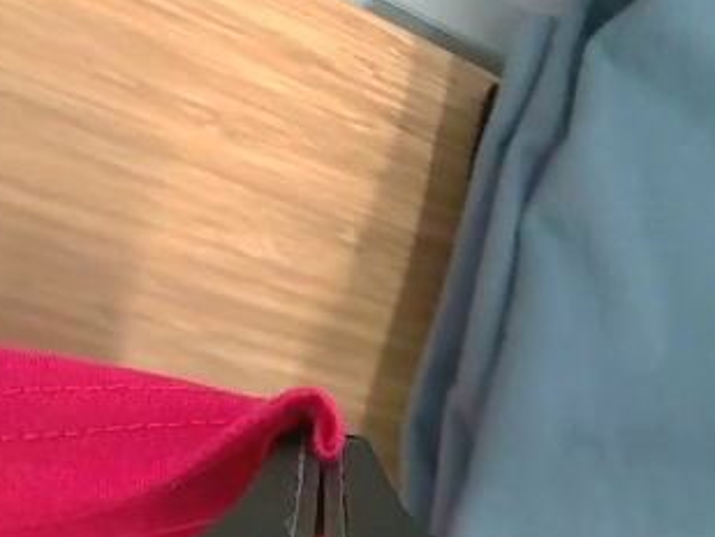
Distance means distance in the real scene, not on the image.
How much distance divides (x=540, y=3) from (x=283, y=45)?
0.107m

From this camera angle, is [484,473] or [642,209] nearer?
[484,473]

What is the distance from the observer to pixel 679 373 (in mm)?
220

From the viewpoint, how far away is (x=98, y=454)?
160 millimetres

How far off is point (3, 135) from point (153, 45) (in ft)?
0.152

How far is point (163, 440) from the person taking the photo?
162mm

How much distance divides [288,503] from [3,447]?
7.6cm

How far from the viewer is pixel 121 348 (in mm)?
221

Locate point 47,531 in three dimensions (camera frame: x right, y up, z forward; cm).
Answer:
(-5.5, -4.6, 15.6)

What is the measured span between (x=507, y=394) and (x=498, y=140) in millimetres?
75

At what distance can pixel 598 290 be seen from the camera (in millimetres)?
220

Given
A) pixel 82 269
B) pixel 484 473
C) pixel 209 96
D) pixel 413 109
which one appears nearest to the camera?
pixel 484 473

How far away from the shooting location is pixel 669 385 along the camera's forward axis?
0.218m

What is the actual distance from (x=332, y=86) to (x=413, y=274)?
0.059m

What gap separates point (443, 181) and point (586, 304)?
0.248 ft

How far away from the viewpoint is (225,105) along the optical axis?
0.804ft

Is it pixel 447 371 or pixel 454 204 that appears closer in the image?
pixel 447 371

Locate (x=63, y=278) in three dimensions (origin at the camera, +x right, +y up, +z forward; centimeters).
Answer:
(-7.1, -0.3, 21.7)

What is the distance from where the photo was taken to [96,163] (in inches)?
8.85

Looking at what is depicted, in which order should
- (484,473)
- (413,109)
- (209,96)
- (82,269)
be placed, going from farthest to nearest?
(413,109)
(209,96)
(82,269)
(484,473)

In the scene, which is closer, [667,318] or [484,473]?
[484,473]

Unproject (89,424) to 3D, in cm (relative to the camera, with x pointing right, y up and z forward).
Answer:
(-4.9, -2.8, 16.1)

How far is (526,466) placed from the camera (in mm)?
197
